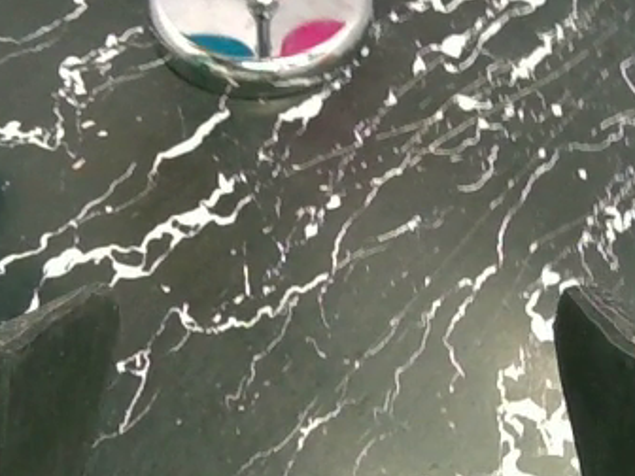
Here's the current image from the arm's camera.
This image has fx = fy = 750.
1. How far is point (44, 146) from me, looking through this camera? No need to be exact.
44 cm
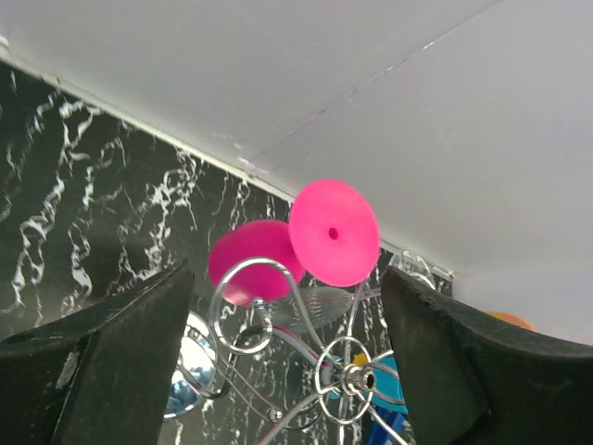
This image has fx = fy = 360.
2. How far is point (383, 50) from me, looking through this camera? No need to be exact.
42 cm
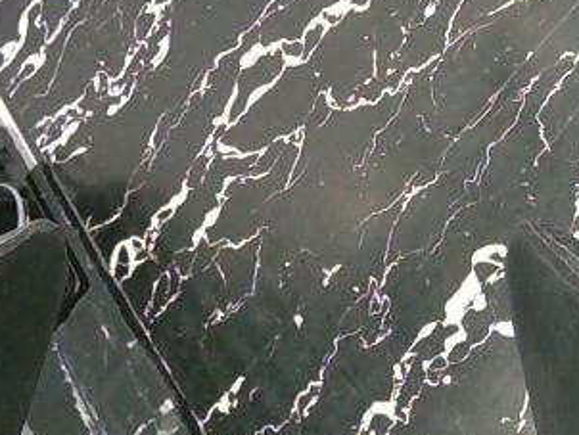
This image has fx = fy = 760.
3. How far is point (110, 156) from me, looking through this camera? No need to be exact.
57 cm
